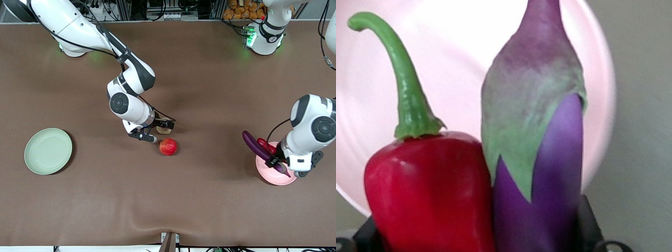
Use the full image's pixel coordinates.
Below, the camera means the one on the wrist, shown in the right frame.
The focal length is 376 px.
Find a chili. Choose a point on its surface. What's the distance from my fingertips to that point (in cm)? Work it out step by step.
Where the fingertips would meet: pixel (487, 222), depth ~ 16.4 cm
Chili: pixel (431, 211), depth ~ 11.7 cm
Forward = object depth - fingertip depth = 11.7 - 16.4 = -4.7 cm
Right of the fingertips ~ -1.5 cm
Down from the fingertips ~ -2.1 cm
Total distance = sqrt(forward**2 + right**2 + down**2) = sqrt((-4.7)**2 + (-1.5)**2 + (-2.1)**2) = 5.4 cm
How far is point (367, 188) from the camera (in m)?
0.12
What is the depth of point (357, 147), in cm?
25.7
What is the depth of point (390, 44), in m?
0.13
